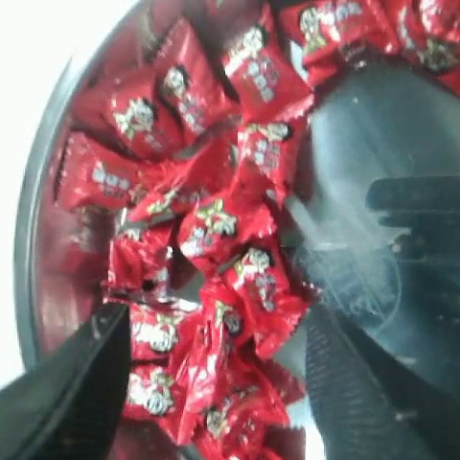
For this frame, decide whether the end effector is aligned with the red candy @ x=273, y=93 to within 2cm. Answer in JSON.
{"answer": false}
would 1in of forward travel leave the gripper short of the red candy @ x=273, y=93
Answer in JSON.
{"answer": true}
